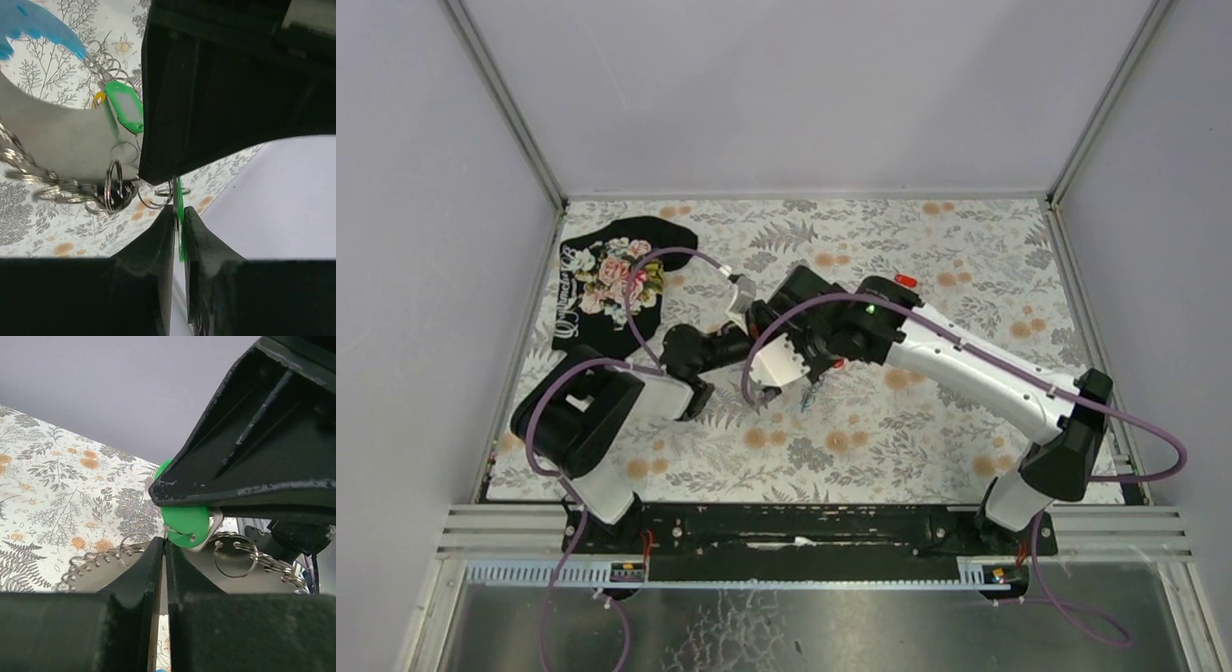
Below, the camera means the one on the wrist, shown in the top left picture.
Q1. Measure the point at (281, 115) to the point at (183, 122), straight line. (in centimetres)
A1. About 4.3 centimetres

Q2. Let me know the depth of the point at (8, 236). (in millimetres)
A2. About 450 millimetres

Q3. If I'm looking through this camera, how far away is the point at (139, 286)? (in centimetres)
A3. About 4.9 centimetres

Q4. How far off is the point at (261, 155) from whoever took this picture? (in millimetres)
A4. About 674 millimetres

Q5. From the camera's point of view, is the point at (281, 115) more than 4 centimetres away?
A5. Yes

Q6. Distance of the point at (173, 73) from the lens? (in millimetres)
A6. About 113 millimetres

